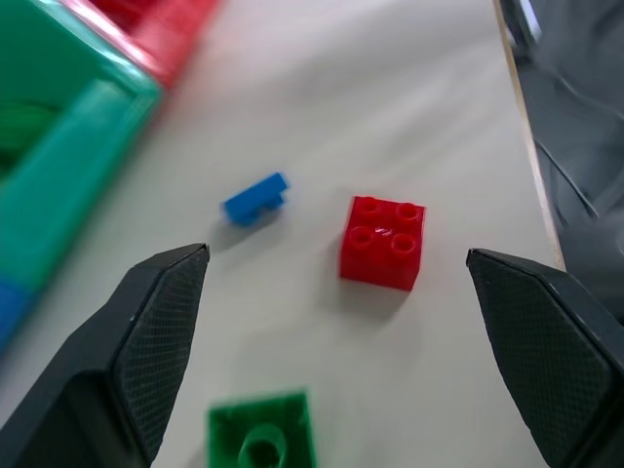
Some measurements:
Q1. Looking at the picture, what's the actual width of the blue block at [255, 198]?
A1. Something like 15 mm.

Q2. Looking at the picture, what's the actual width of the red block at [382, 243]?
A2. Something like 32 mm.

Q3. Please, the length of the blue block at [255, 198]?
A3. It's about 33 mm long.

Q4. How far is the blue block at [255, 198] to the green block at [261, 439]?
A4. They're about 104 mm apart.

